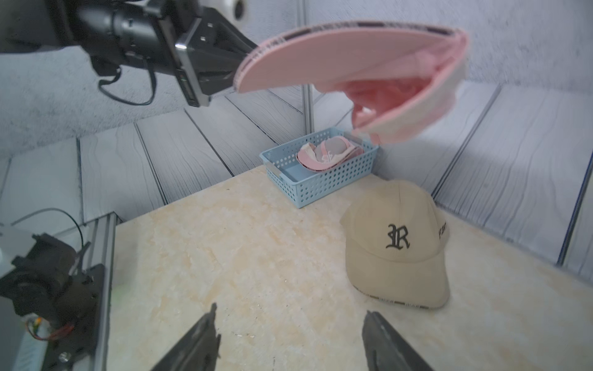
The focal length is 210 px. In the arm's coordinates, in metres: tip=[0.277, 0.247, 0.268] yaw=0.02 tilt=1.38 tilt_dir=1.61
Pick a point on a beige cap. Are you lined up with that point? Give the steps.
Beige cap: pixel (395, 237)
Spot straight below the gripper: below the picture
Offset right in the picture ≈ 0.155 m
Offset up in the picture ≈ 0.203 m
Picture right, in the arm's axes = (cos(yaw), sin(yaw)) = (cos(0.02), sin(0.02)) = (1.000, 0.020)
Picture up, in the arm's axes = (-sin(yaw), cos(yaw)) = (-0.020, 1.000)
Move = offset right × picture right + offset up × picture up = 0.155 × (1.000, 0.020) + 0.203 × (-0.020, 1.000) = (0.151, 0.206) m
Target = tip + move = (0.277, 0.247) + (0.151, 0.206) = (0.428, 0.453) m
Length of the move = √(0.151² + 0.206²) = 0.255 m
Lined up (within 0.02 m)? 0.255 ≥ 0.02, so no
